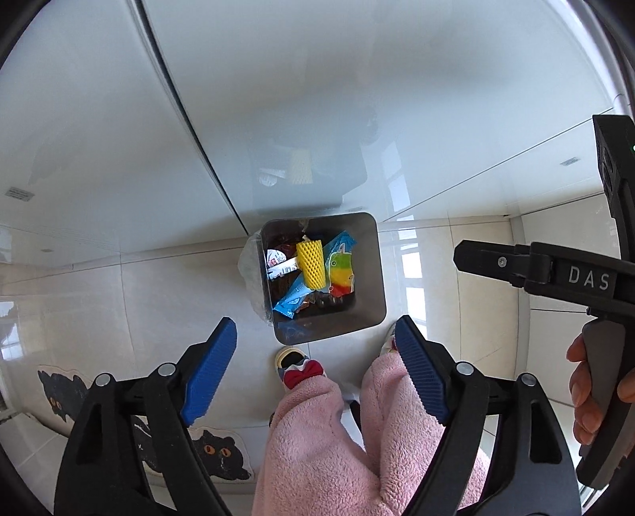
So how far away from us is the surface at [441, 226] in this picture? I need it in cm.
80.6 centimetres
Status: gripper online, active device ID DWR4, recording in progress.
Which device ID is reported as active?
DWR4
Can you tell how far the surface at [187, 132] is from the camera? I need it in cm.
14.2 centimetres
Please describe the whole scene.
A wide-angle view looks down on a light tiled floor beside glossy white cabinets, where an open bin holds wrappers and other waste. A person in fuzzy clothing stands in front of it, and a hand is visible holding a black device on the right. Two dark gripper jaws with blue pads reach in from the bottom, and a mat with black cat designs lies on the left.
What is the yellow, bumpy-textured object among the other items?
It looks like a corn cob, standing upright among the wrappers.
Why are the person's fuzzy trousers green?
The fuzzy trousers are actually pink, not green.
